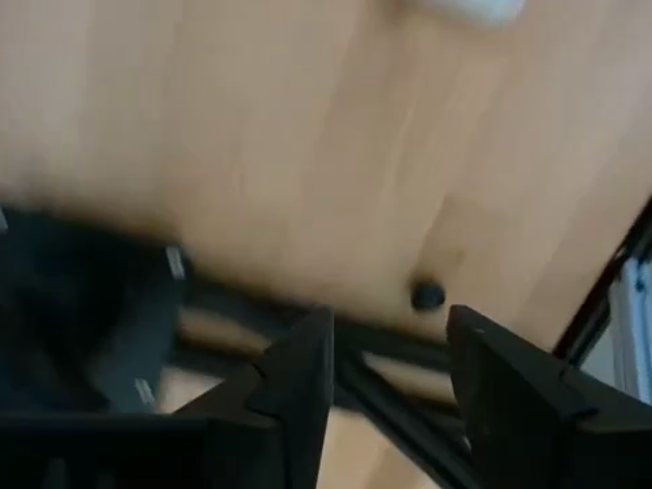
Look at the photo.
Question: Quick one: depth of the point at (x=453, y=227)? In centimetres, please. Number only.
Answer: 31.3

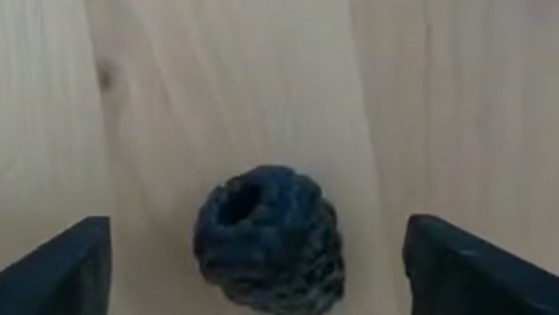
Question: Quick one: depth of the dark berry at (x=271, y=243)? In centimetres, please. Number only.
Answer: 10.2

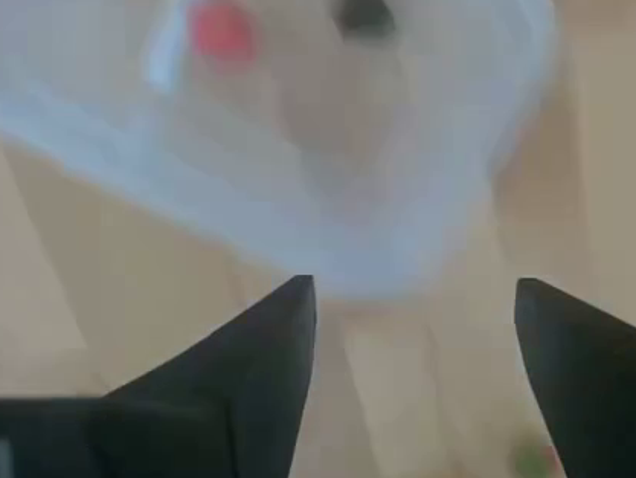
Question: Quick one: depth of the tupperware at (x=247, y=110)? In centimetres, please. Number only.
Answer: 24.3

